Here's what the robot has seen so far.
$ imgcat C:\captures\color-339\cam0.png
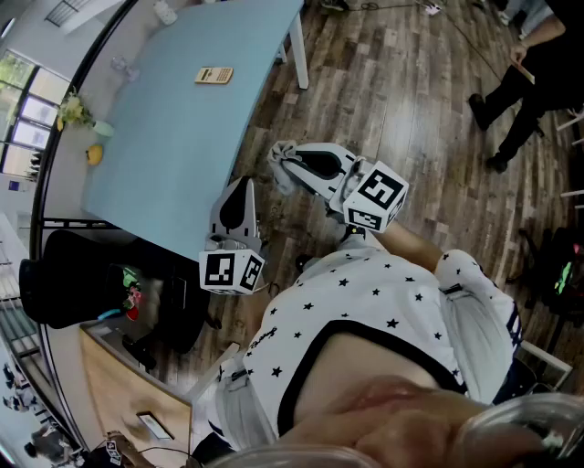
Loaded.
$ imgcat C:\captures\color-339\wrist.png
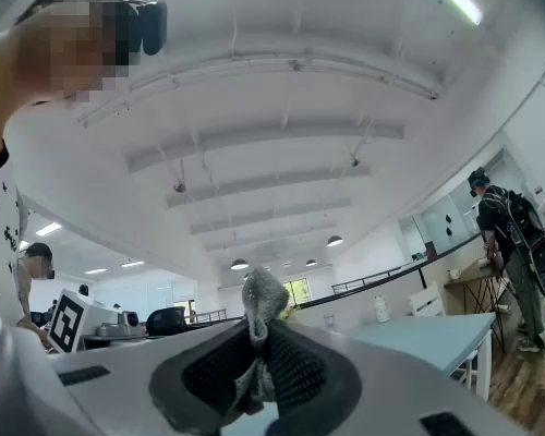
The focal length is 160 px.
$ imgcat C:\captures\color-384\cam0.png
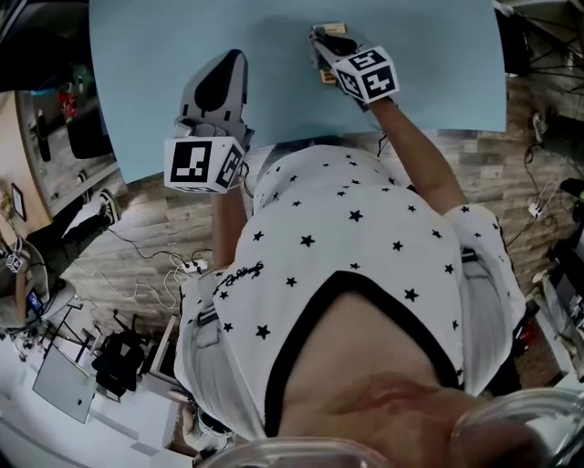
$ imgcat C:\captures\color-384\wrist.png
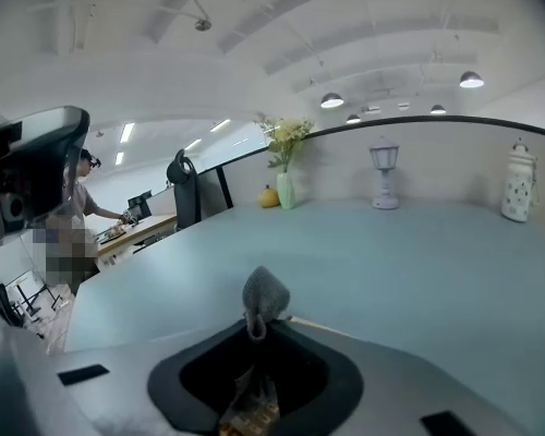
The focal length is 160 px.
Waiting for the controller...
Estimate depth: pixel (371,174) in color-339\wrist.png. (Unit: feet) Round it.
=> approx. 14 feet
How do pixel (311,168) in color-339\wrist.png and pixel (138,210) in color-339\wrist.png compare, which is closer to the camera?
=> pixel (138,210) in color-339\wrist.png
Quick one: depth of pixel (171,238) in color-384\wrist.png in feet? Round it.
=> approx. 2 feet
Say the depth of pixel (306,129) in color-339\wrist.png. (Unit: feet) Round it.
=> approx. 9 feet
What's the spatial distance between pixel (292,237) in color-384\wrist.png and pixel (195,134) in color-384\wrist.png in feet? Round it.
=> approx. 19 feet
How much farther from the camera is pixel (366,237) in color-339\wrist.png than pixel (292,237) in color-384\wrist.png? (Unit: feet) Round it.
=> 15 feet
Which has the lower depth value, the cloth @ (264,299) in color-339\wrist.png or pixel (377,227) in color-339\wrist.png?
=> the cloth @ (264,299) in color-339\wrist.png
